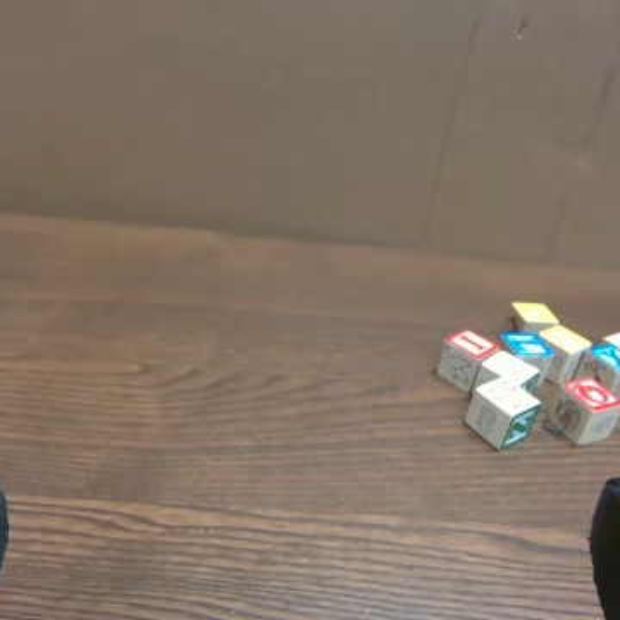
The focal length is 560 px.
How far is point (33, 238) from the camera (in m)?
0.560
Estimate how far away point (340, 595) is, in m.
0.261
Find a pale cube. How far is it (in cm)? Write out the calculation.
Location: (586, 407)
Edges: (559, 393), (612, 429)
Apparent size = √((612 - 559)² + (429 - 393)²) = 64 px
True size ≈ 4.0 cm
Distance from the camera = focal length × true size / apparent size = 560 × 4.0 / 64 = 35.0 cm
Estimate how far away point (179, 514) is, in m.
0.292
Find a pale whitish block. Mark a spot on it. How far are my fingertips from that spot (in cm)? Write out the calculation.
Where the fingertips would meet: at (286, 509), depth ≈ 9.5 cm
Pale whitish block: at (502, 414), depth ≈ 34.8 cm
Forward = object depth - fingertip depth = 34.8 - 9.5 = 25.3 cm
Right of the fingertips ≈ 13.2 cm
Down from the fingertips ≈ 3.0 cm
Total distance = √(forward² + right² + down²) = √(25.3² + 13.2² + 3.0²) = 28.7 cm
